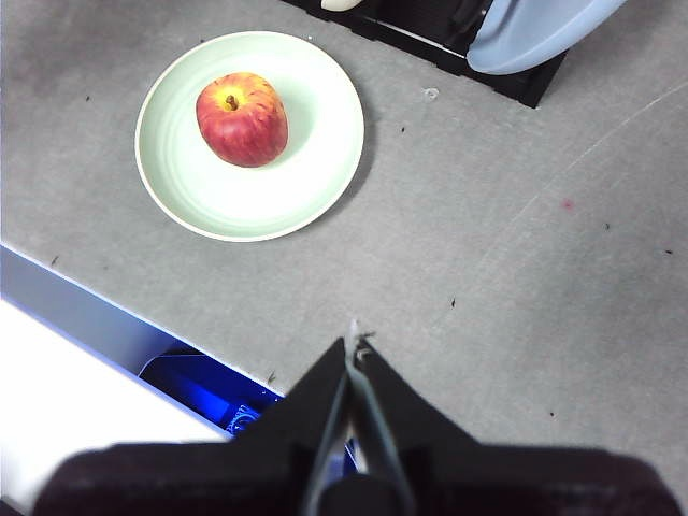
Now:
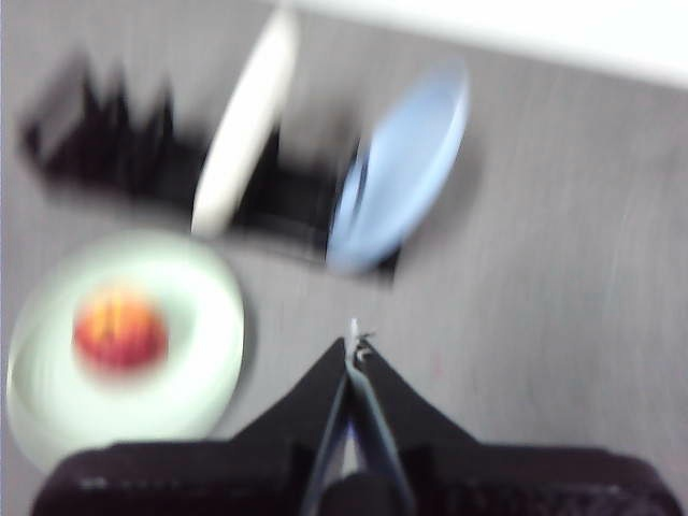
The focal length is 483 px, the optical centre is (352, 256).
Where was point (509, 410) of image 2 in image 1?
[641, 263]
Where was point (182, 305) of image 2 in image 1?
[304, 94]
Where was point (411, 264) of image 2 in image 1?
[564, 85]
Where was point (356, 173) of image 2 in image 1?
out of view
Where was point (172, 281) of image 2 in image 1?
[297, 65]
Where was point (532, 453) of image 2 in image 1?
on the gripper
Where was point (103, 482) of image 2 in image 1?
on the gripper
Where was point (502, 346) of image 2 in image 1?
[653, 195]
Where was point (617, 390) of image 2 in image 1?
out of view
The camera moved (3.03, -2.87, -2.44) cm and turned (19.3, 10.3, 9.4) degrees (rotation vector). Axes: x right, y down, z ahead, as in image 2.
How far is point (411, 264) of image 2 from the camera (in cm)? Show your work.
Same point in image 1: (564, 85)
Lens distortion: small
With the camera's turn undone = (564, 85) rotated by (-19.3, -10.3, -9.4) degrees = (443, 237)
Parallax in x = 443 − 411 = 32 px
Pixels from centre = 443 − 352 = 91 px
Depth = (focal length × move right − pixels from centre × move ahead) / parallax = (483 × 3.03 − 91 × (-2.44)) / 32 = (1463.49 − (-222.04)) / 32 = 1685.53 / 32 = 52.7 cm
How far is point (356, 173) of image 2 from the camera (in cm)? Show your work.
Same point in image 1: out of view, so can't triangulate
Depth ≈ 56.8 cm
